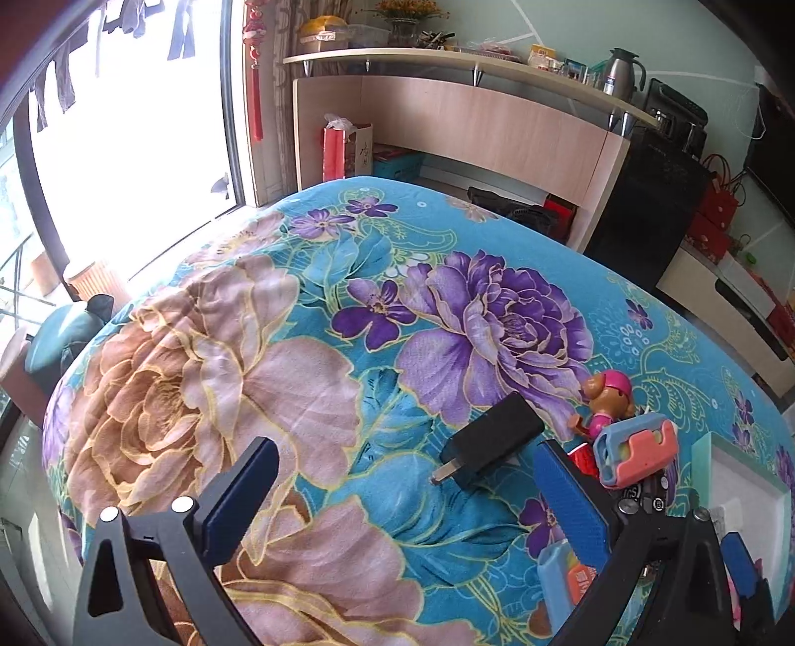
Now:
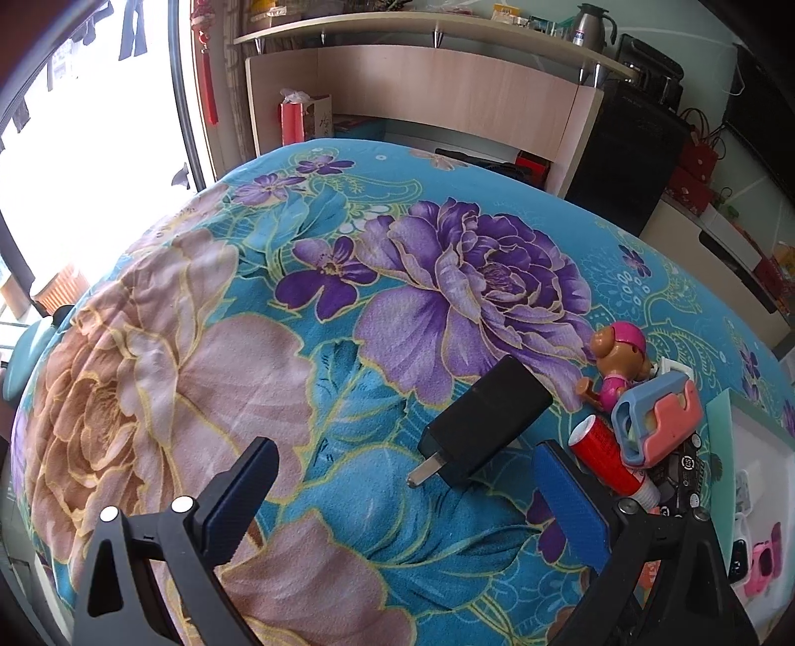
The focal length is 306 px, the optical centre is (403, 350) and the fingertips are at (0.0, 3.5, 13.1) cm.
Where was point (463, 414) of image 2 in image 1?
[476, 431]
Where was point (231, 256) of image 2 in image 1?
[293, 285]
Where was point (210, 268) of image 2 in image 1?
[273, 293]
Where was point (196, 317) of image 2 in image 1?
[260, 334]
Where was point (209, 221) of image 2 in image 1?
[269, 248]
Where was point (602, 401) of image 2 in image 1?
[590, 434]
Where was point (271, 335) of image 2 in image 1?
[326, 357]
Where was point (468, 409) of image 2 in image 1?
[480, 428]
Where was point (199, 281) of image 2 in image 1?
[263, 303]
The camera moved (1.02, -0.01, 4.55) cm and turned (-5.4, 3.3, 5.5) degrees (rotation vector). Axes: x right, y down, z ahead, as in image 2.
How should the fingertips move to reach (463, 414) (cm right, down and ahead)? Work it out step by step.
Match in image 1: (476, 431)
Lens distortion: too large to triangulate
Estimated depth ≈ 11.5 cm
Right of the camera = (x - centre x) · depth / focal length = (463 - 403) · 11.5 / 306 = 2.3 cm
Down from the camera = (y - centre y) · depth / focal length = (414 - 350) · 11.5 / 306 = 2.4 cm
From the fingertips = (right, down, depth) - fingertips = (2.3, 2.4, 11.5) - (0.0, 3.5, 13.1) = (2.3, -1.1, -1.6) cm
Is that point where the fingertips would close? maybe
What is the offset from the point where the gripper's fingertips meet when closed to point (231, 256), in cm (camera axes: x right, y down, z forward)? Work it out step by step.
Match in image 1: (293, 285)
Lens distortion: too large to triangulate
Estimated depth ≈ 18.8 cm
Right of the camera ≈ -12.4 cm
Down from the camera ≈ -6.8 cm
From the fingertips = (right, down, depth) - fingertips = (-12.4, -6.8, 18.8) - (0.0, 3.5, 13.1) = (-12.4, -10.3, 5.7) cm
Is that point where the fingertips would close? no
